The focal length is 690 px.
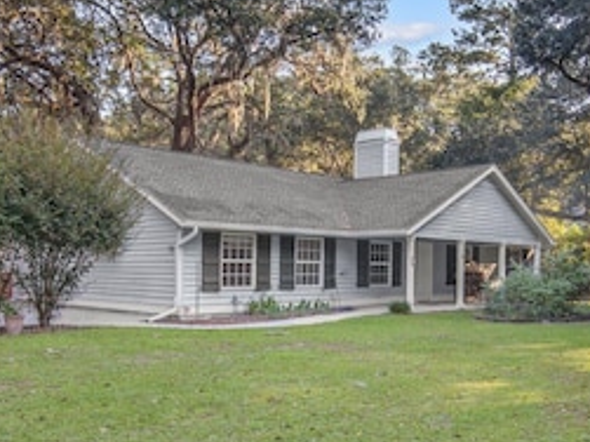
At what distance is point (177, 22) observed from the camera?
22.2 metres

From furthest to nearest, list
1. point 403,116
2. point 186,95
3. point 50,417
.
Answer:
point 403,116 > point 186,95 > point 50,417

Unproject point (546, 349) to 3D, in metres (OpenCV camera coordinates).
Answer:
(3.93, 2.03, 10.77)

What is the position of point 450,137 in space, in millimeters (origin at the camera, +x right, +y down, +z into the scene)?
(6664, -3508, 30350)

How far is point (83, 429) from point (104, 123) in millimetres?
21701

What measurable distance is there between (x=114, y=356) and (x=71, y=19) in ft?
47.7

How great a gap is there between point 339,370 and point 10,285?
652 cm

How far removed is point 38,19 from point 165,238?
10.0 metres

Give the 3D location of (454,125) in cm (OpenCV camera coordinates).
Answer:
(692, -404, 3063)

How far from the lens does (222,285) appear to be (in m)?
15.2

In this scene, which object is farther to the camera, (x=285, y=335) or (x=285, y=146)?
(x=285, y=146)

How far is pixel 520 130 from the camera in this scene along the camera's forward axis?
88.7ft

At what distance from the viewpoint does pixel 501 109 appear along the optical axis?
29.0 m

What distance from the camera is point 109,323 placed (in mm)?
13683

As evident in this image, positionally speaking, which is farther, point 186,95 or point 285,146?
point 285,146

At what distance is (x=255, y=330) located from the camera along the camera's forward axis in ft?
40.8

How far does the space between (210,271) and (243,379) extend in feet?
24.7

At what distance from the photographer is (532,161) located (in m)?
28.8

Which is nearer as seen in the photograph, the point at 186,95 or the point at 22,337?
the point at 22,337

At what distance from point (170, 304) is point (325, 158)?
18232 mm

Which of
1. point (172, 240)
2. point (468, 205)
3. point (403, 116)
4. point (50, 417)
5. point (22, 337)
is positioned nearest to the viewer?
point (50, 417)

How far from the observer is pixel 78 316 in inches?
599

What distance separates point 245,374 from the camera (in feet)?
25.6
